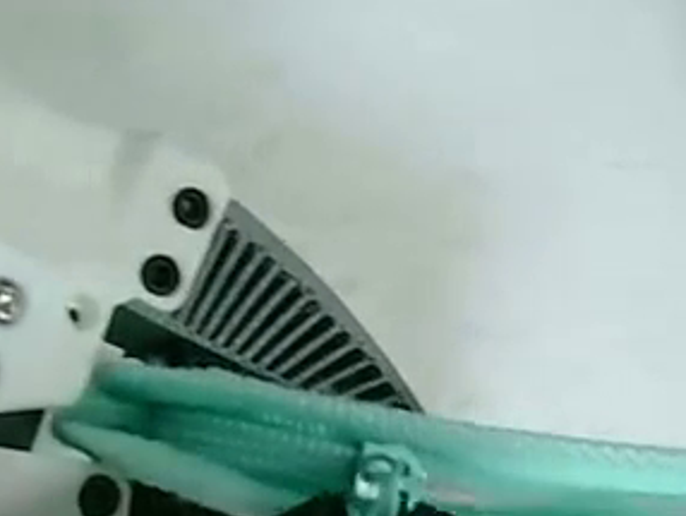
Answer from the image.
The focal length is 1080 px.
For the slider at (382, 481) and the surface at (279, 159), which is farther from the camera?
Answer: the surface at (279, 159)
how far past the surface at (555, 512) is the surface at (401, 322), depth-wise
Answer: 24.0 centimetres
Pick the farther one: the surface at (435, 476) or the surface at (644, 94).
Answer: the surface at (644, 94)
